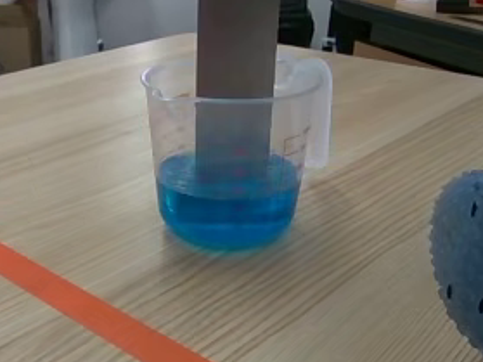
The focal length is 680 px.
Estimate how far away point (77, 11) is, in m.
2.540
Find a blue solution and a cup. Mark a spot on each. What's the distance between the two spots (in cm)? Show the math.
Blue solution: pixel (220, 206), depth ≈ 34.9 cm
Cup: pixel (232, 158), depth ≈ 33.3 cm
Gap in the image plane ≈ 2.4 cm
Depth gap = 34.9 - 33.3 = 1.6 cm
Total distance = √(gap in the image plane² + depth gap²) = √(2.4² + 1.6²) = 2.9 cm
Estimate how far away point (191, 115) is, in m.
0.327
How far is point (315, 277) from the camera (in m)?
0.340
